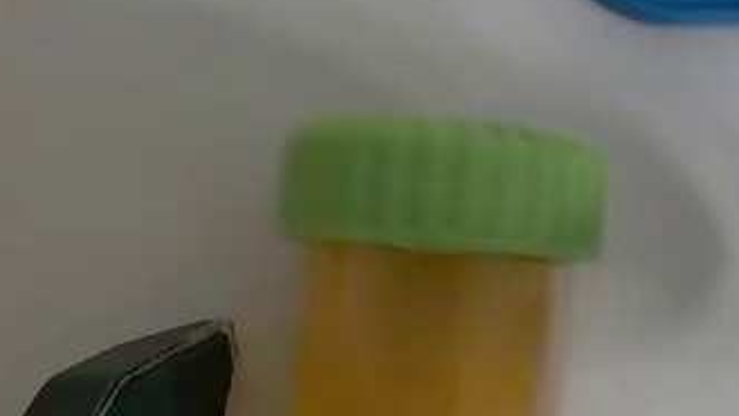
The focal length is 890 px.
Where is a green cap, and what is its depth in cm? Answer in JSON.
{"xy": [412, 183], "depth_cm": 8.5}
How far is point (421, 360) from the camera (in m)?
0.091
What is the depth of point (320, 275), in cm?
9.6
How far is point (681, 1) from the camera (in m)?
0.116
